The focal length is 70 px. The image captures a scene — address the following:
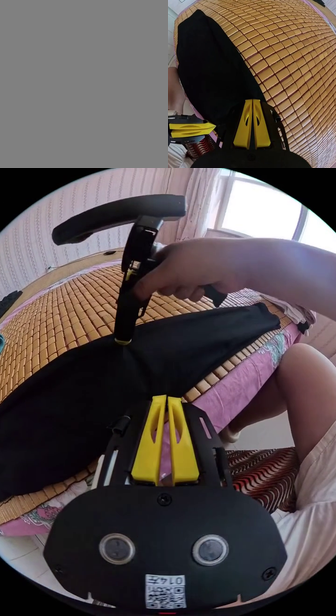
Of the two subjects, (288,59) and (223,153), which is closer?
(223,153)

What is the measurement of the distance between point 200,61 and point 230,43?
0.343 ft

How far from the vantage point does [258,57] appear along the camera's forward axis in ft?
0.690

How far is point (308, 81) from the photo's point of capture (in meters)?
0.212

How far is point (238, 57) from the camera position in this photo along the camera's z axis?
19.7 centimetres

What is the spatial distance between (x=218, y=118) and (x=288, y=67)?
0.262m

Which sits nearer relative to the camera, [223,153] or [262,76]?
[223,153]

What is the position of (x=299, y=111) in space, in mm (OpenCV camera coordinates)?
(158, 82, 199)

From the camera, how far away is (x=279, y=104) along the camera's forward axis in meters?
0.200

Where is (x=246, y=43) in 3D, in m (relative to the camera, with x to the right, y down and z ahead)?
(-0.016, -0.125, 0.215)

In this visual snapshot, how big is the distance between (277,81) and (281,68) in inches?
1.62

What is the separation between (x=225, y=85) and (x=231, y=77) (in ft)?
0.085

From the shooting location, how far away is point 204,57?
0.194 meters

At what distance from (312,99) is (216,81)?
32.1 centimetres

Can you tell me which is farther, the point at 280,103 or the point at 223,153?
the point at 280,103

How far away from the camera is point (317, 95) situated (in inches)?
8.18

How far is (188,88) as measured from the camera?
0.189 m

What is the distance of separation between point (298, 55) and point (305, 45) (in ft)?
0.231

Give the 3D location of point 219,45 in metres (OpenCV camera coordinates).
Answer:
(-0.094, -0.117, 0.197)

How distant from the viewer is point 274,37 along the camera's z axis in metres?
0.221

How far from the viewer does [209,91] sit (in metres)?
0.190
